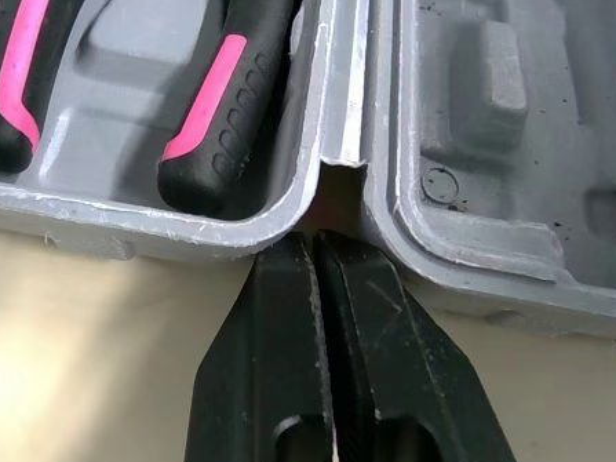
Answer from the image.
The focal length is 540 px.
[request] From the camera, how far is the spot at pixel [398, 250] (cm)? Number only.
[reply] 8.1
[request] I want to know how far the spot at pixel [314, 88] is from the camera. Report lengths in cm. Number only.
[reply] 8.5
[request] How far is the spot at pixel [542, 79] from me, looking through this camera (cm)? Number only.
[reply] 12.6
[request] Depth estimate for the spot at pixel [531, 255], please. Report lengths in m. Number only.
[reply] 0.086
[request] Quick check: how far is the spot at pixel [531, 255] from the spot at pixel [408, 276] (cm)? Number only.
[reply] 1.9
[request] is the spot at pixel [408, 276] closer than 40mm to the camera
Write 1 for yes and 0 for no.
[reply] 0
